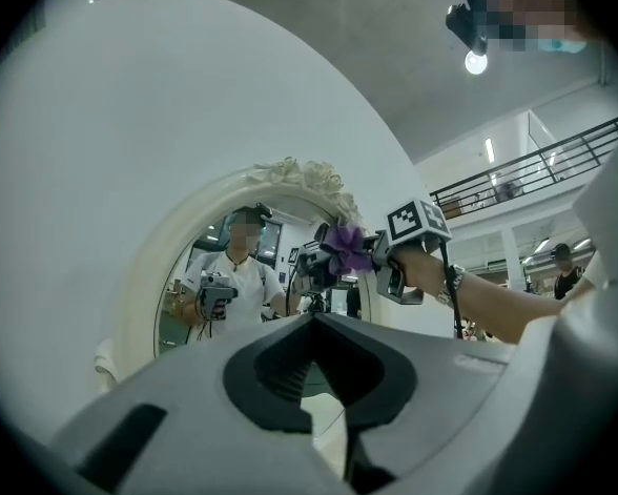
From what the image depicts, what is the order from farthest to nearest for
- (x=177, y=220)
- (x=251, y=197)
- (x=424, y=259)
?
1. (x=251, y=197)
2. (x=424, y=259)
3. (x=177, y=220)

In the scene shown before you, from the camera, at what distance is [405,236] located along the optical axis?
20.9 cm

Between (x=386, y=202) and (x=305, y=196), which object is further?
(x=386, y=202)

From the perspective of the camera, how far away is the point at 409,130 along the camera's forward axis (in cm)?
327.8

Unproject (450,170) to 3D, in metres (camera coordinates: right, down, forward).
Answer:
(4.030, -2.126, 3.340)

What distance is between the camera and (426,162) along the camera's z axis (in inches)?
144.78

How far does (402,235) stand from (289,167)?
0.231 metres

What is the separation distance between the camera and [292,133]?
1.105 feet

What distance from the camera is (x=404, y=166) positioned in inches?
35.00

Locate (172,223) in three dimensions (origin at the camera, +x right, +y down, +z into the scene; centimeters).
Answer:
(-18.2, -3.0, 17.2)

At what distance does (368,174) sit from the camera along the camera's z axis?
1.673 feet

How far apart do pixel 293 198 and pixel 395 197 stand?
0.521 m

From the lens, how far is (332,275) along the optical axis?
1.242 feet

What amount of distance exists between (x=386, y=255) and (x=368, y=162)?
0.465 metres

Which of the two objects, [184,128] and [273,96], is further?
[273,96]

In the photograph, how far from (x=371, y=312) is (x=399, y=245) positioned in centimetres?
24.2

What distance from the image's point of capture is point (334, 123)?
471mm
